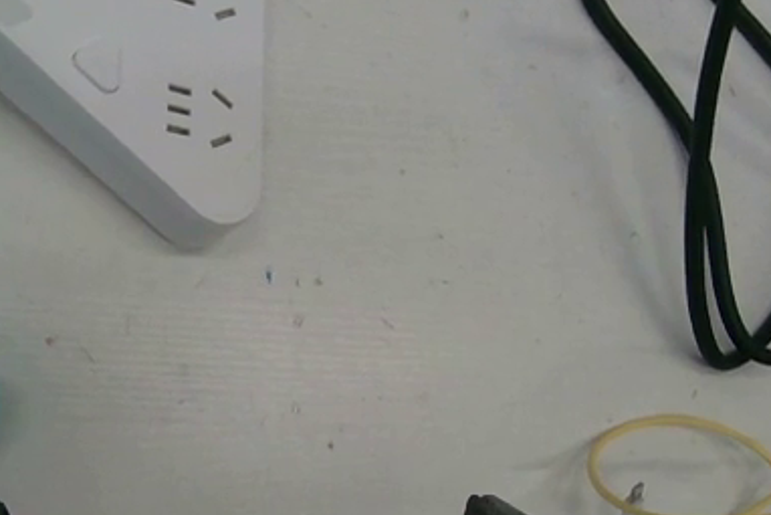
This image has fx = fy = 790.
Q: If a spotlight crossed the photo starting at the right edge, would it light the white socket adapter near (103, 3) after or before lighting the centre?
A: after
Q: Is the white socket adapter near (103, 3) closer to the left or right edge of the photo?
A: left
